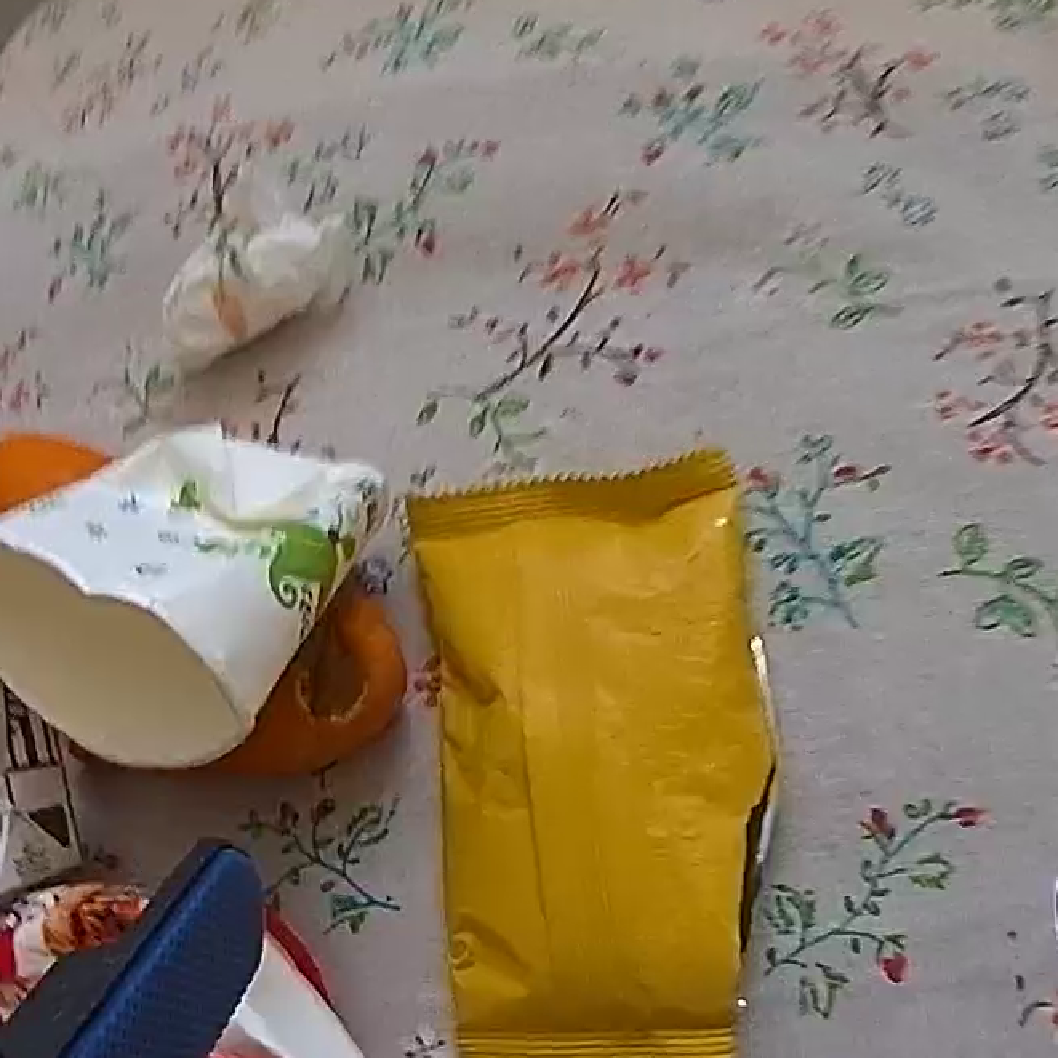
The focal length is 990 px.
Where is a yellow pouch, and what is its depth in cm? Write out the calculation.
Pixel: (604, 725)
Edge pixels: (443, 790), (773, 760)
Apparent span = sqrt((773 - 443)**2 + (790 - 760)**2) = 331 px
Physical span ~ 6.8 cm
Distance from the camera = focal length * physical span / apparent span = 990 * 6.8 / 331 = 20.3 cm
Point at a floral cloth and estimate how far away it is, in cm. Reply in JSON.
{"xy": [773, 154], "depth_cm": 25.7}
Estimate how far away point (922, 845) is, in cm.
19.3
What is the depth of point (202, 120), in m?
0.288
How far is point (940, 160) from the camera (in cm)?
25.5
